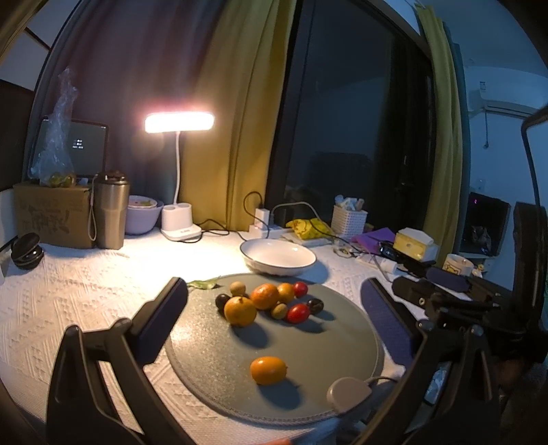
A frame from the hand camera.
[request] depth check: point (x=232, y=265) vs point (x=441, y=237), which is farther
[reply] point (x=441, y=237)
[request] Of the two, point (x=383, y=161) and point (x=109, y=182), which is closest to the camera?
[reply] point (x=109, y=182)
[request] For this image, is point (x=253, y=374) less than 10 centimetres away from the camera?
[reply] no
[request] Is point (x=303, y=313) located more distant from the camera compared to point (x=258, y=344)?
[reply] yes
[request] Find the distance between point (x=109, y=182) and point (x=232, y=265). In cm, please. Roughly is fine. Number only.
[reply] 31
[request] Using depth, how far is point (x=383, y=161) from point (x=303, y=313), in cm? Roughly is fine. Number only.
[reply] 109
